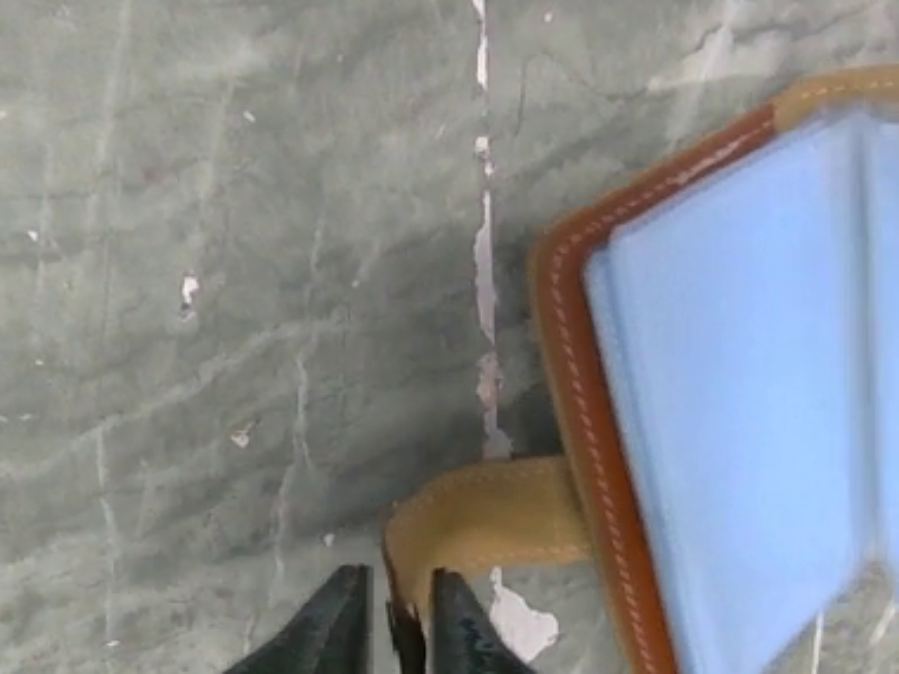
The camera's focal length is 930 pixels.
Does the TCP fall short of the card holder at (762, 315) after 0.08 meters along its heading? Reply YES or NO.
NO
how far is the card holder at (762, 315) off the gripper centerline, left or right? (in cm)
My estimate is 5.0 centimeters right.
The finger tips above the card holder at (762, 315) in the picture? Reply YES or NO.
NO.
